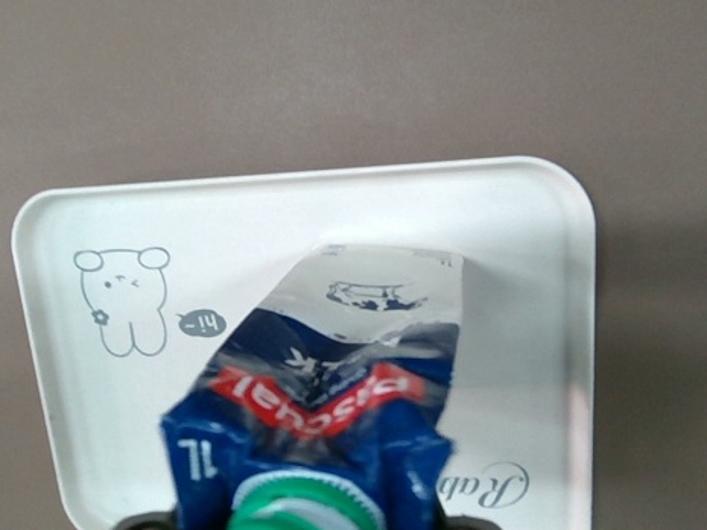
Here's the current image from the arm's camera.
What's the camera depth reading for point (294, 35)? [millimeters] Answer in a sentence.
The depth of point (294, 35) is 290mm.
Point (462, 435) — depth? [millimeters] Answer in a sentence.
Point (462, 435) appears at a camera distance of 307mm.
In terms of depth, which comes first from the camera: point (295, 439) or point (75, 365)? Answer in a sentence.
Point (295, 439) and point (75, 365) differ in depth, and the closer of them is point (295, 439).
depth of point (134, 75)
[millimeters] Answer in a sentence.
The camera's distance to point (134, 75) comes out to 312mm.
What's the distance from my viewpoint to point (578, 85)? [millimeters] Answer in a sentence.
From where the picture was taken, point (578, 85) is about 266mm away.
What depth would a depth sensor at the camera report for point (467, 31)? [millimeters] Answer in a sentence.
The camera's distance to point (467, 31) comes out to 272mm.
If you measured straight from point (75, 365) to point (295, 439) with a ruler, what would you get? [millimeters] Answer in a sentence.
A straight line from point (75, 365) to point (295, 439) would be 290mm long.
